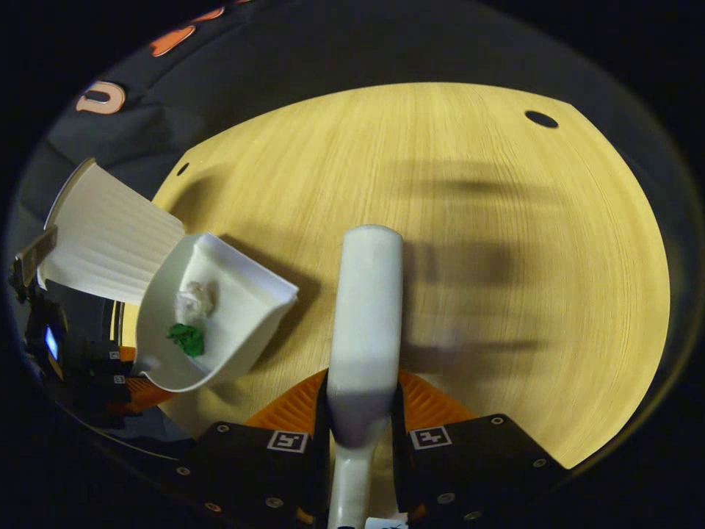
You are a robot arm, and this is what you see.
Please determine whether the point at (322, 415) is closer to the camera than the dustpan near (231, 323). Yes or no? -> Yes.
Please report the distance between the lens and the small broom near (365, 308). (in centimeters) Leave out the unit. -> 12.1
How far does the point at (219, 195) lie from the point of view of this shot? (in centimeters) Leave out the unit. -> 32.9
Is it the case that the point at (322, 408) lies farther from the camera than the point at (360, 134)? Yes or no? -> No.
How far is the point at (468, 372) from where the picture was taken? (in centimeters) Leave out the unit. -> 15.0
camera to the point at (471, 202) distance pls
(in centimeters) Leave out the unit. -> 19.3
